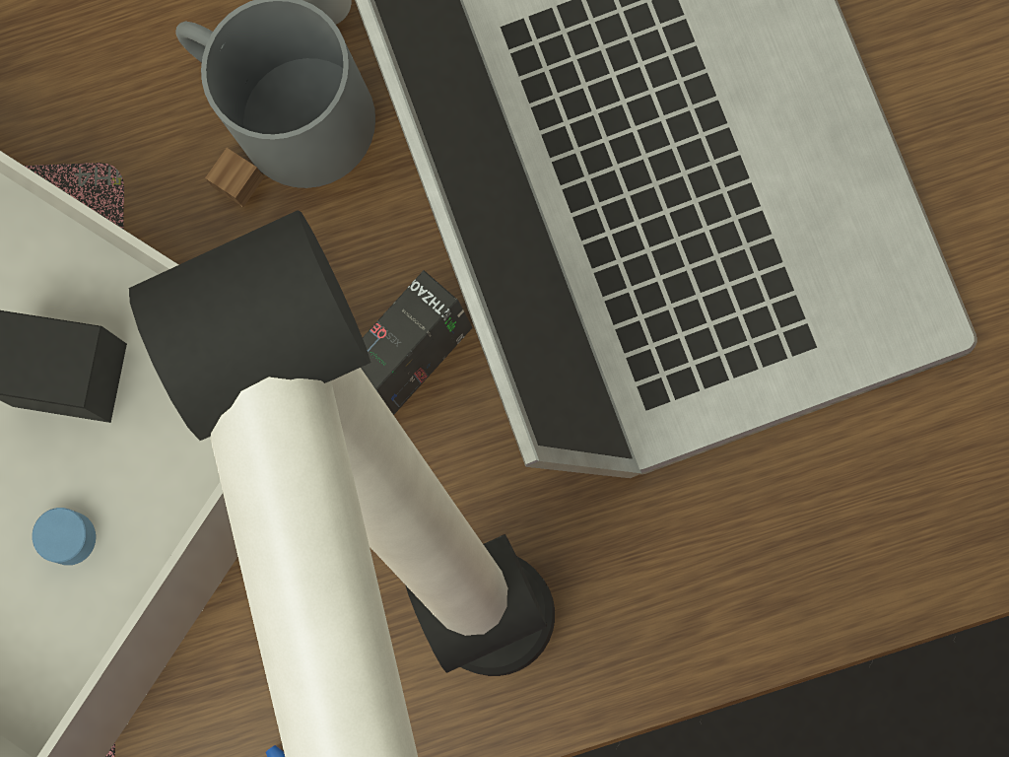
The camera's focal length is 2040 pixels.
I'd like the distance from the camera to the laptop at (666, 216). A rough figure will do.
around 1.3 meters
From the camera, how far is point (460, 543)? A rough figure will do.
around 1.0 meters
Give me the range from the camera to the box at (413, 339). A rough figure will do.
around 1.2 meters
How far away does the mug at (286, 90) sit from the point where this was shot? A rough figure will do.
around 1.3 meters
